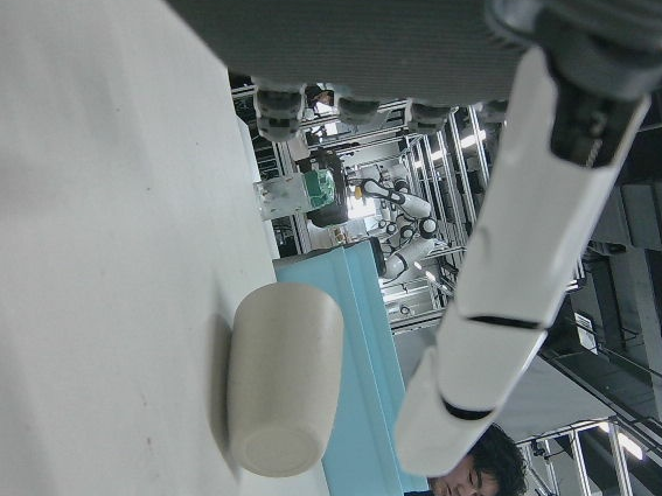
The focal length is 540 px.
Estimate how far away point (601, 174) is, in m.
0.173
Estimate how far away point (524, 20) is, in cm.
14.8
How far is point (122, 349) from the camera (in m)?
0.220
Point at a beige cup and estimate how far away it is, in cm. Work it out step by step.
Location: (286, 342)
Edge pixels: (276, 477), (291, 284)
Apparent size = √((291 − 276)² + (477 − 284)²) = 194 px
Actual size ≈ 12.1 cm
Depth = focal length × actual size ÷ apparent size = 540 × 12.1 ÷ 194 = 33.7 cm
